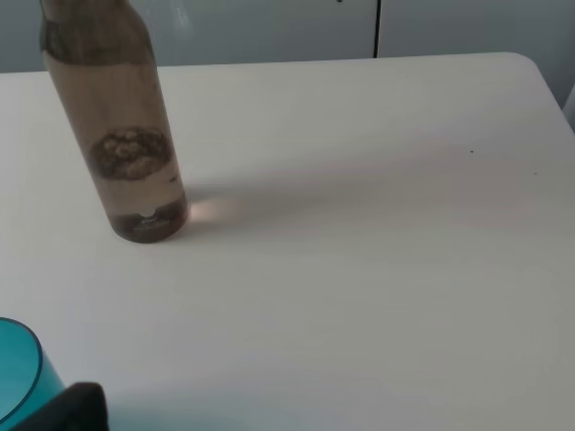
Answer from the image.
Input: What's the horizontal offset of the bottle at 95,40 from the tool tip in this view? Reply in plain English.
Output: With respect to the gripper tips, the lateral displacement of the bottle at 95,40 is 12.2 centimetres to the left.
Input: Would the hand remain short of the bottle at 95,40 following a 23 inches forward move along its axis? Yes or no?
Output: No.
